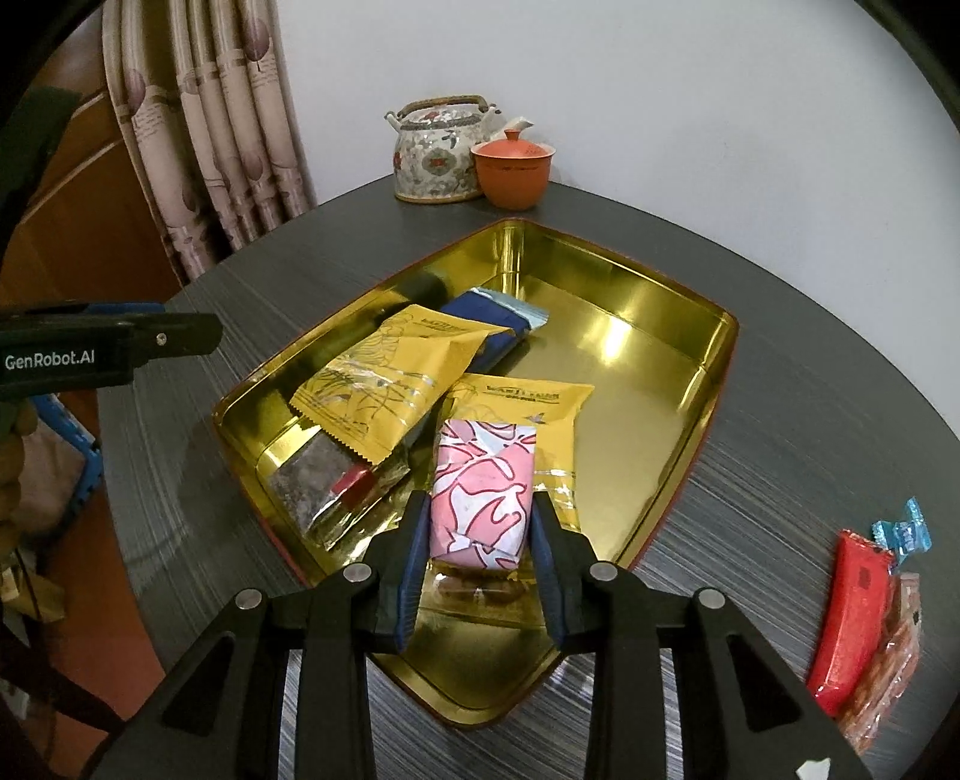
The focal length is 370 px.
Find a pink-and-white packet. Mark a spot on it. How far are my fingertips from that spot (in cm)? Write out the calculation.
Where the fingertips would meet: pixel (480, 510), depth ~ 12.9 cm
Pink-and-white packet: pixel (482, 489), depth ~ 11.0 cm
Ahead = object depth - fingertip depth = 11.0 - 12.9 = -1.9 cm
Right of the fingertips ~ 0.0 cm
Down from the fingertips ~ -1.2 cm
Distance = sqrt(ahead**2 + right**2 + down**2) = sqrt((-1.9)**2 + 0.0**2 + (-1.2)**2) = 2.2 cm
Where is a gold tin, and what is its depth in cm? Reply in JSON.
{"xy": [689, 383], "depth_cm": 20.7}
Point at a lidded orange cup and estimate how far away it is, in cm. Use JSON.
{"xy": [513, 167], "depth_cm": 30.9}
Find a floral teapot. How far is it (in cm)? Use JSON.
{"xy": [438, 149], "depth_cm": 33.3}
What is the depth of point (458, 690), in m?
0.12
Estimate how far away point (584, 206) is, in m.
0.38
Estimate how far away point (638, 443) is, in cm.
18.4
